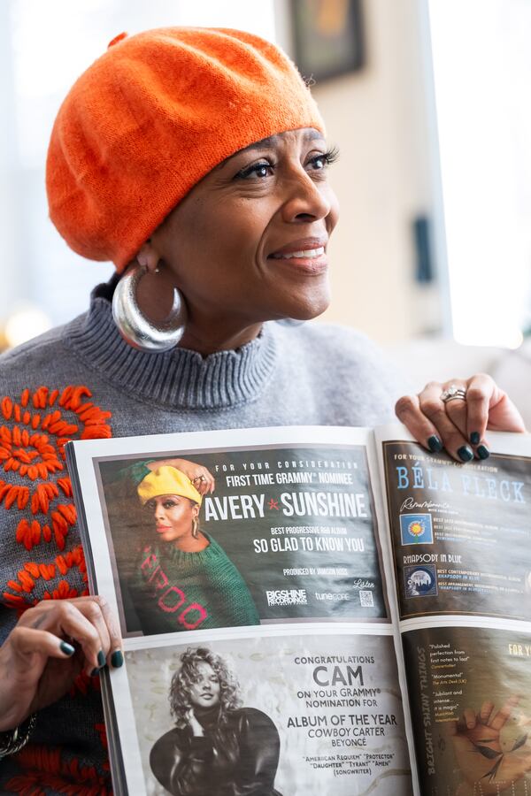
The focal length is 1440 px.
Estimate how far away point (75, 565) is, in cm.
103.4
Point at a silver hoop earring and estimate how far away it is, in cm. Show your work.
Location: (140, 322)
Edges: (119, 281), (171, 348)
Apparent size = sqrt((171 - 119)^2 + (348 - 281)^2) = 85 px
Actual size: about 6.4 cm
Depth = focal length * actual size / apparent size = 1440 * 6.4 / 85 = 108.4 cm
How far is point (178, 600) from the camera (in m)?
0.913
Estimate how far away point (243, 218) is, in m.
1.057
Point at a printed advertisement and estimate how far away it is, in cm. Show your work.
Location: (242, 539)
Edges: (109, 539), (374, 536)
Apparent size = sqrt((374 - 109)^2 + (539 - 536)^2) = 265 px
Actual size: about 17.3 cm
Depth = focal length * actual size / apparent size = 1440 * 17.3 / 265 = 94.0 cm
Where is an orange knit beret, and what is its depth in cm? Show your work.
Location: (163, 128)
Edges: (51, 213), (274, 46)
Apparent size = sqrt((274 - 51)^2 + (213 - 46)^2) = 279 px
Actual size: about 20.8 cm
Depth = focal length * actual size / apparent size = 1440 * 20.8 / 279 = 107.4 cm
